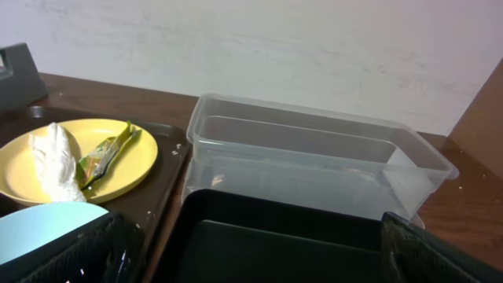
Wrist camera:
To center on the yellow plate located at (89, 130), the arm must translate left.
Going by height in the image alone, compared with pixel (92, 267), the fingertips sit higher.
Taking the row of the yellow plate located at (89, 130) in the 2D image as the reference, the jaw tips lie below it.
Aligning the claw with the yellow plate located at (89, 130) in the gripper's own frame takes 25.2 cm left and 8.1 cm down.
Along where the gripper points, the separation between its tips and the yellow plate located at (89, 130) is 29.5 cm.
